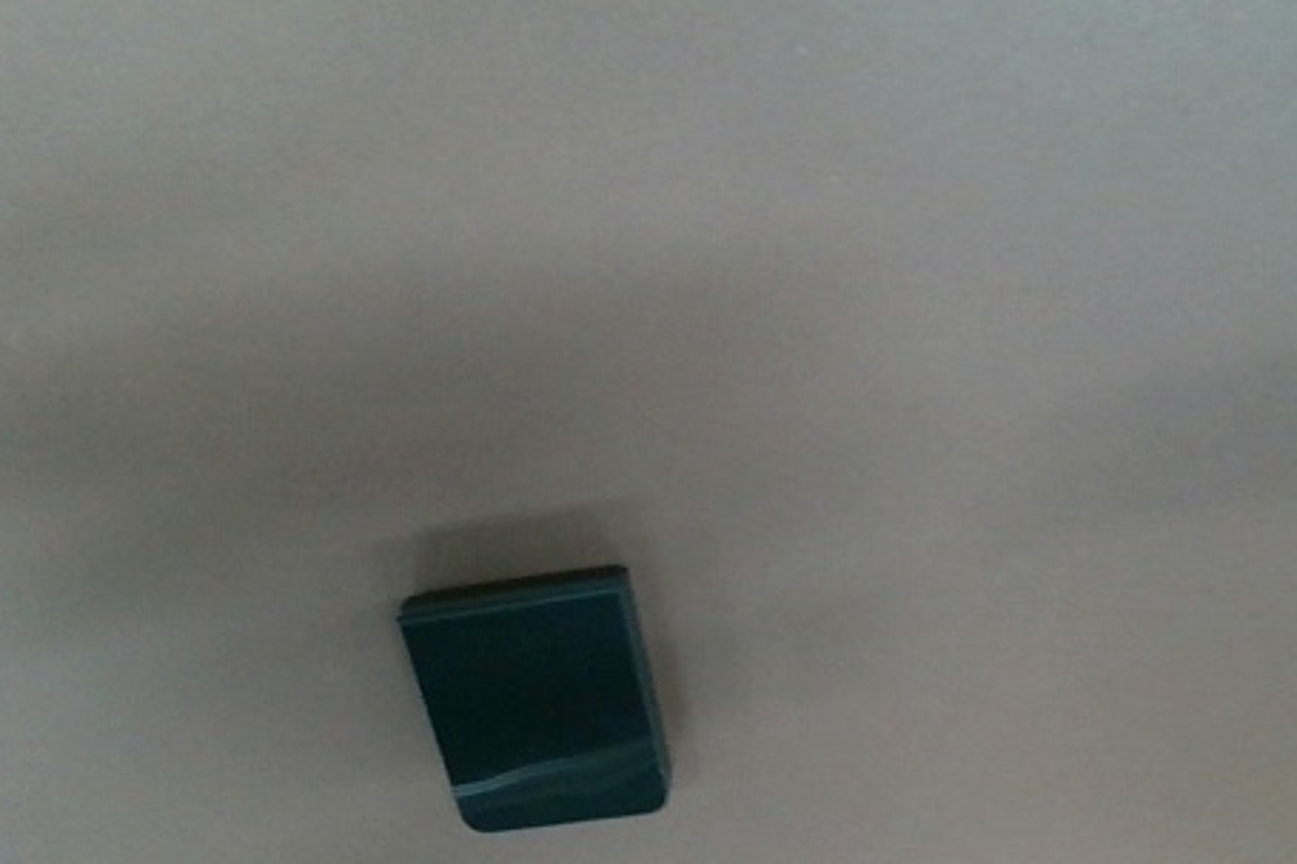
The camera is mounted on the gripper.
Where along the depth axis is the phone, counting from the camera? 344 millimeters
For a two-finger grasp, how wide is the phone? 72 millimeters
